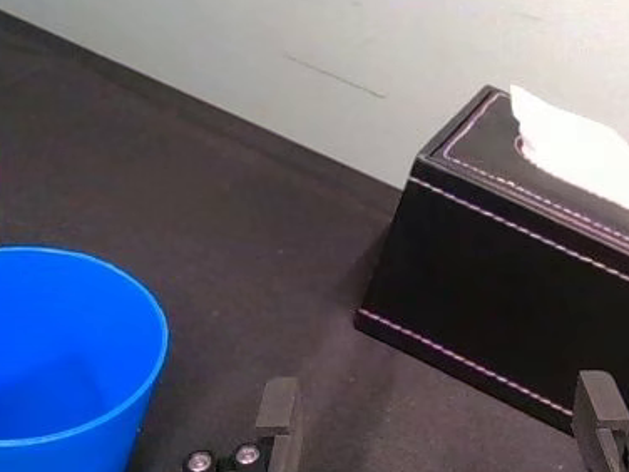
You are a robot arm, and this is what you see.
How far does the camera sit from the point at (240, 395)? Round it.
Looks like 10 in.
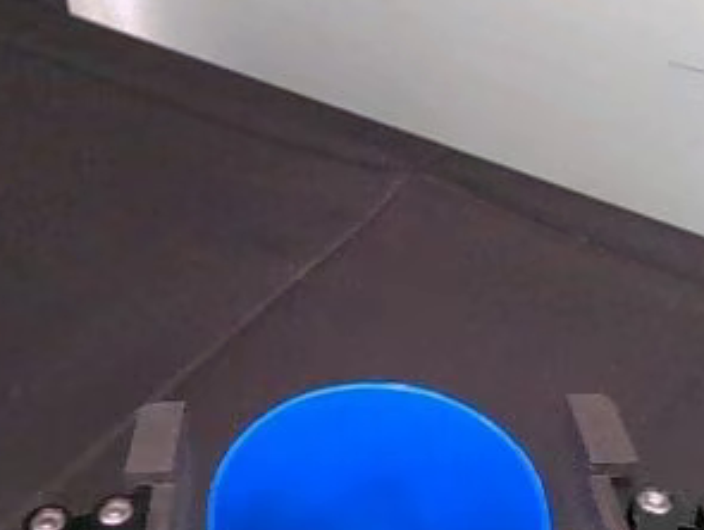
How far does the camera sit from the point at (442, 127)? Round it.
Looks like 32 in.
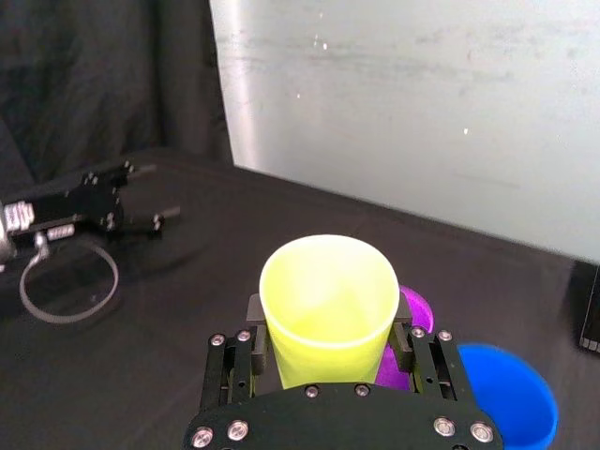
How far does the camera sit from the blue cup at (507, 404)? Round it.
Looks like 9 in.
